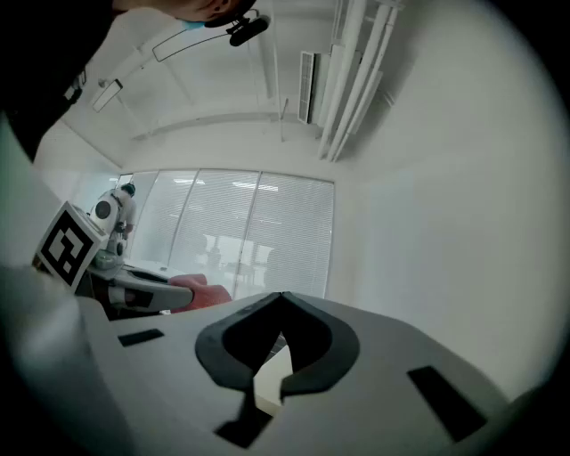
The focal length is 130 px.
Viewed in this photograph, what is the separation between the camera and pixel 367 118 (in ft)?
4.781

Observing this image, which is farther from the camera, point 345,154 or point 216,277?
point 345,154

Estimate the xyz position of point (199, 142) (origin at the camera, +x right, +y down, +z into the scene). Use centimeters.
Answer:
(-170.7, -167.2, 220.9)

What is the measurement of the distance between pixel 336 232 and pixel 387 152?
1065 millimetres

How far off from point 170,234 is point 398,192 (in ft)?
9.164

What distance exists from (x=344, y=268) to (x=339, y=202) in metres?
0.866

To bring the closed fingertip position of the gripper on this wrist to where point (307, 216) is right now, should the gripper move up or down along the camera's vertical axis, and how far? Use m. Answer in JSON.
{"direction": "up", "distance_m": 0.167}

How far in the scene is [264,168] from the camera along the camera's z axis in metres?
1.952

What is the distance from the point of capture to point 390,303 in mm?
738

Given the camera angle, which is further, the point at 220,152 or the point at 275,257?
the point at 220,152

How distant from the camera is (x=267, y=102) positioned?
5.654ft

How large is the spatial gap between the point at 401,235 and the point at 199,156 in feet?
9.986

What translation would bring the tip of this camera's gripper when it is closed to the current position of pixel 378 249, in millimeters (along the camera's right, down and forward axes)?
(866, 166, 952)

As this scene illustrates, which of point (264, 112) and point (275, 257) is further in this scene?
point (264, 112)

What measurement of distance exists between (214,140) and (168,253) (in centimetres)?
217.9

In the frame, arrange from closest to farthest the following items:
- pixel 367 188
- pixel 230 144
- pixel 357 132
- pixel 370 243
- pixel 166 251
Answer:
pixel 370 243 < pixel 367 188 < pixel 166 251 < pixel 357 132 < pixel 230 144

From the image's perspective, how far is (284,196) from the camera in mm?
1825

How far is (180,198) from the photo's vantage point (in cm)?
186.4

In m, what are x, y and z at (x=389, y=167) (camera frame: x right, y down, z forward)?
(0.997, -0.544, 1.019)

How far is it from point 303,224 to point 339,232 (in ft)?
1.548

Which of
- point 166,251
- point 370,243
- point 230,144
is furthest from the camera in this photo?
point 230,144

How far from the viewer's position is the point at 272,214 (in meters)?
1.753

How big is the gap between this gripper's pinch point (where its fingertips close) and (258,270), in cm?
154.9

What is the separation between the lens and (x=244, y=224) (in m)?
1.713

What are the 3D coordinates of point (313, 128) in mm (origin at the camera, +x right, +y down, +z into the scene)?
(556, -1834, 2198)

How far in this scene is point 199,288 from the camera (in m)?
0.166

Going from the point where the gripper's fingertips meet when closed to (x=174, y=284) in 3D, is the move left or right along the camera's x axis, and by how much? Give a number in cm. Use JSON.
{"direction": "left", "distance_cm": 13.8}
